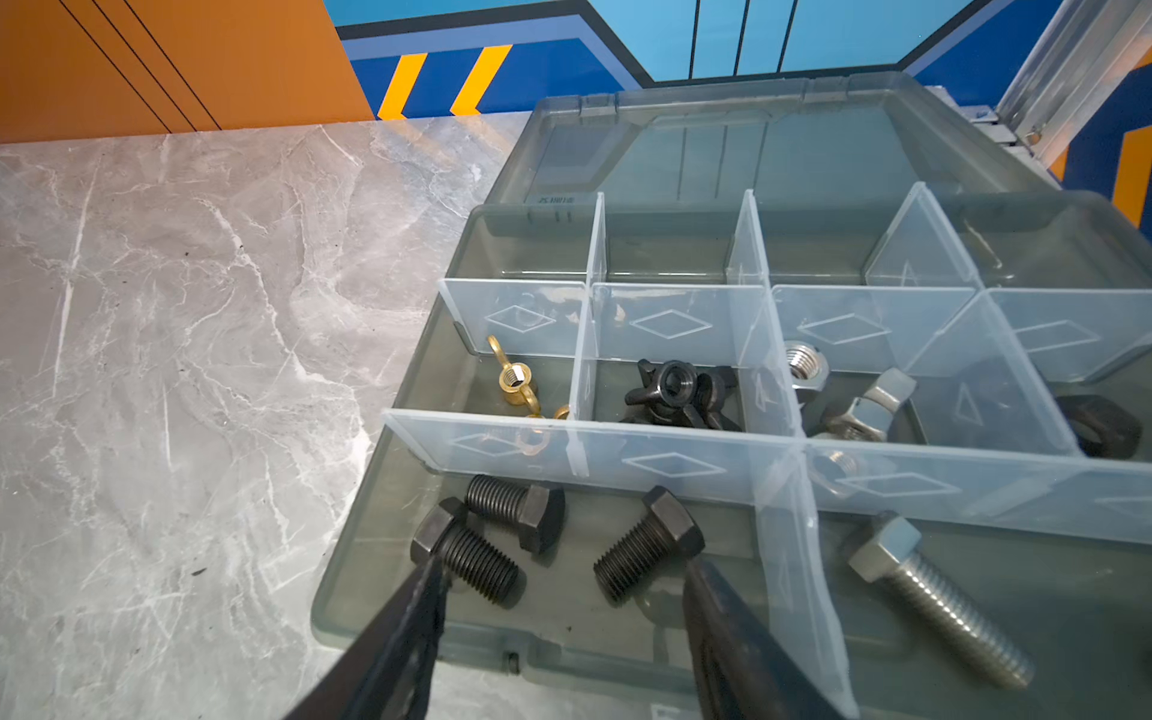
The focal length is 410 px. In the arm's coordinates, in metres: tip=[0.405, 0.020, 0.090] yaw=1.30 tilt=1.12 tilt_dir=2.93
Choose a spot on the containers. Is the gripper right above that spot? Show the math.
Containers: pixel (674, 464)
Going straight down, the gripper lands at: (584, 620)
Gap right in the image ≈ 0.038 m
Gap up in the image ≈ 0.041 m
Image right, in the arm's axes = (cos(yaw), sin(yaw)) = (cos(1.30), sin(1.30)) = (0.267, 0.964)
Image up, in the arm's axes = (-sin(yaw), cos(yaw)) = (-0.964, 0.267)
Move = gap right * image right + gap up * image up = 0.038 * (0.267, 0.964) + 0.041 * (-0.964, 0.267) = (-0.029, 0.048) m
New position = tip + move = (0.405, 0.020) + (-0.029, 0.048) = (0.376, 0.068) m
Length of the move = sqrt((-0.029)^2 + 0.048^2) = 0.056 m
Lined up (within 0.02 m)? 0.056 >= 0.02, so no
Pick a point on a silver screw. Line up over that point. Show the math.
Silver screw: pixel (929, 593)
Going straight down, the gripper lands at: (584, 620)
Gap right in the image ≈ 0.114 m
Gap up in the image ≈ 0.003 m
Image right, in the arm's axes = (cos(yaw), sin(yaw)) = (cos(1.30), sin(1.30)) = (0.267, 0.964)
Image up, in the arm's axes = (-sin(yaw), cos(yaw)) = (-0.964, 0.267)
Move = gap right * image right + gap up * image up = 0.114 * (0.267, 0.964) + 0.003 * (-0.964, 0.267) = (0.028, 0.111) m
New position = tip + move = (0.405, 0.020) + (0.028, 0.111) = (0.433, 0.131) m
Length of the move = sqrt(0.028^2 + 0.111^2) = 0.114 m
Lined up before the move (within 0.02 m)? 0.114 >= 0.02, so no
